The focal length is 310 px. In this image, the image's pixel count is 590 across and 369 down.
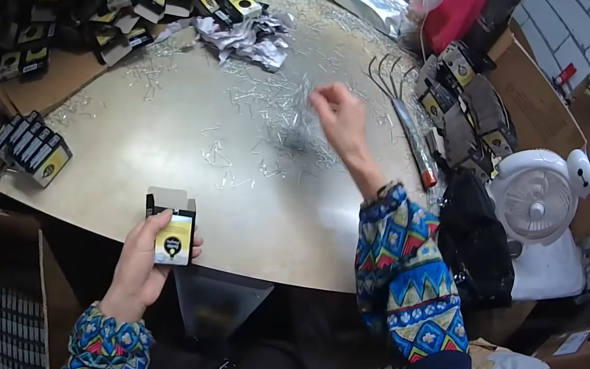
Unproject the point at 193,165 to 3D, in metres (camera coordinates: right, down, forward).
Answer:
(-0.152, -0.027, 0.441)

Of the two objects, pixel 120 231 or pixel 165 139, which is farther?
pixel 165 139

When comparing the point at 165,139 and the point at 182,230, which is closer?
the point at 182,230

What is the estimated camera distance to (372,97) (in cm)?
63.3

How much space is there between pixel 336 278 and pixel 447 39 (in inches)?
23.98

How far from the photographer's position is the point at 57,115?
38.3 cm

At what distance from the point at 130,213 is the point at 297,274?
25.8 cm

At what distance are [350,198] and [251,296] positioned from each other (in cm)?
22.6

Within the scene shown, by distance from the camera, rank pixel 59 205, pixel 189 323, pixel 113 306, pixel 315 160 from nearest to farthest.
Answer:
pixel 113 306 < pixel 59 205 < pixel 189 323 < pixel 315 160

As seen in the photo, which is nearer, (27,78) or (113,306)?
(113,306)

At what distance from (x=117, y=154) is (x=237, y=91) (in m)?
0.24

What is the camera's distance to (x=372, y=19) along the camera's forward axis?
28.83 inches

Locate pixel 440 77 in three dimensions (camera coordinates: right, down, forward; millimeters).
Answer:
(351, -236, 628)

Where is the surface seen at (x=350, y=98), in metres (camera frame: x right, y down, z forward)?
(0.077, -0.112, 0.392)

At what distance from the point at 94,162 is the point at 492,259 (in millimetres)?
704

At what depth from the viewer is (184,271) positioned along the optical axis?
1.320ft

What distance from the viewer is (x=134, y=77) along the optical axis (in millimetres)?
459

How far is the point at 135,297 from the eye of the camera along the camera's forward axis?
0.30m

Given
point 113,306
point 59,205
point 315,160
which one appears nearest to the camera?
point 113,306

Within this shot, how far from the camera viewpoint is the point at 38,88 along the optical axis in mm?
365

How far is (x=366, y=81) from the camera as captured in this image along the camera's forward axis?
644 mm

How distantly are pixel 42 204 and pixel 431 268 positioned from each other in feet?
1.77

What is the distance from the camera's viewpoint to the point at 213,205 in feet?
1.42
